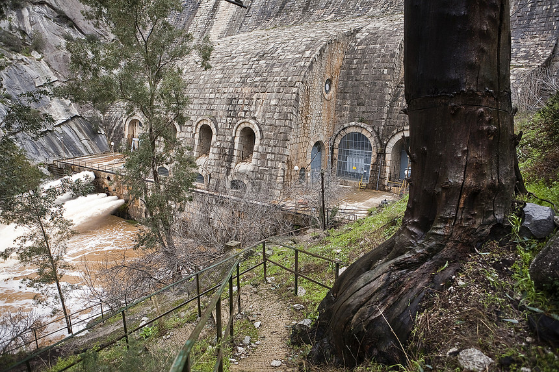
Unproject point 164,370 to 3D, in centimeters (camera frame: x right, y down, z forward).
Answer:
(-96, 154, 275)

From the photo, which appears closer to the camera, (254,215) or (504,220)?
(504,220)

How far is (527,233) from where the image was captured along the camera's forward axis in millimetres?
2416

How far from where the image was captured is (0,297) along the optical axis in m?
11.7

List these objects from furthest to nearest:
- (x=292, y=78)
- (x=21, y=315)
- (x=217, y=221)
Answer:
(x=292, y=78), (x=217, y=221), (x=21, y=315)

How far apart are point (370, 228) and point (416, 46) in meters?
5.40

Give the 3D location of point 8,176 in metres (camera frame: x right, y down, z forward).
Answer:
(-5.97, -0.21, 7.28)

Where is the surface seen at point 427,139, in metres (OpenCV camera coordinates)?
(1.19, -0.38, 2.66)

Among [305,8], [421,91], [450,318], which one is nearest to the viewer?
[450,318]

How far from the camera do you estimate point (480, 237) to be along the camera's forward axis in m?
2.50

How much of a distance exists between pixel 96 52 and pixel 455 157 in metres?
11.2

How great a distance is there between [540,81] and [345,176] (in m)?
8.24

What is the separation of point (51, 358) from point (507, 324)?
713 cm

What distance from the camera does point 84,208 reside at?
1817cm

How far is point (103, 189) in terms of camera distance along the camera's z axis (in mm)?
19859

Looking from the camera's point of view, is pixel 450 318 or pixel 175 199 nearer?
pixel 450 318

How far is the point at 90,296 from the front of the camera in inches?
366

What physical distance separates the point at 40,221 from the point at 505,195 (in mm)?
11947

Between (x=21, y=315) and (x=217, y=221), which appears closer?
(x=21, y=315)

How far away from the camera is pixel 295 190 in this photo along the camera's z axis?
1362cm

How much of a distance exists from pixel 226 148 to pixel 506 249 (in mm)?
13969

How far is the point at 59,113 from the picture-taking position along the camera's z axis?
2239 cm

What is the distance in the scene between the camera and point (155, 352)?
3.54 m
